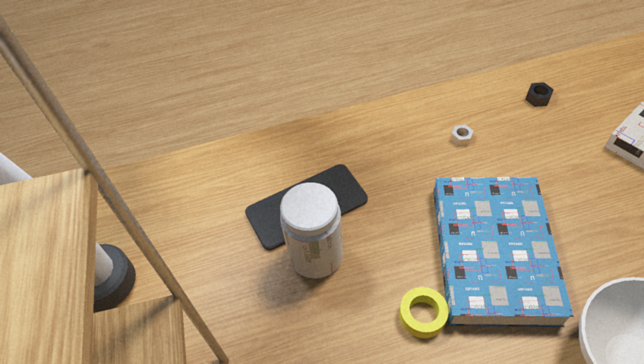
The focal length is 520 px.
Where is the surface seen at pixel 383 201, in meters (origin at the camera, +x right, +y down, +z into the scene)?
(0.079, 0.025, 0.666)

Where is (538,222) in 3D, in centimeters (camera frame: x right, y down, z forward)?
(25.1, 4.7, 60.0)

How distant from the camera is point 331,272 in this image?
0.602 m

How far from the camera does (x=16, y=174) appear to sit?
0.429 meters

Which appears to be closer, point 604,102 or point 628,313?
point 628,313

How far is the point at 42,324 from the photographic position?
0.228m

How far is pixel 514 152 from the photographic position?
70.0cm

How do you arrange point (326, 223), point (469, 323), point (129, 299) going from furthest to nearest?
point (129, 299)
point (469, 323)
point (326, 223)

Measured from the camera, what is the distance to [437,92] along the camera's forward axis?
2.545 feet

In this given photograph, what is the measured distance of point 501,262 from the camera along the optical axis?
1.881 ft

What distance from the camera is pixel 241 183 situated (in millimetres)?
697

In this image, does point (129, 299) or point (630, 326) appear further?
point (129, 299)

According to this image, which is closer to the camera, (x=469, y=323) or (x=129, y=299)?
(x=469, y=323)

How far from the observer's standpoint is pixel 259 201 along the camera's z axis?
2.192 ft

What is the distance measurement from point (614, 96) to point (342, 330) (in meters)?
0.526

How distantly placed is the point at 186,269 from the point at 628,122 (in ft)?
1.975

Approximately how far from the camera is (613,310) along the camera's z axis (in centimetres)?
54.6

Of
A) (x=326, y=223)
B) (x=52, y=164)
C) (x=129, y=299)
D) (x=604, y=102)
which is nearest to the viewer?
(x=326, y=223)

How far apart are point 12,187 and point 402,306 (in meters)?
0.404

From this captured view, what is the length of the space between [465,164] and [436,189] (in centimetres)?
7.8

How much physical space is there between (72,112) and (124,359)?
4.903ft

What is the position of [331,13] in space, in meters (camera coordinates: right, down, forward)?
(0.035, -0.623, 1.903)

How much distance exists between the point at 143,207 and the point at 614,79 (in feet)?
2.308
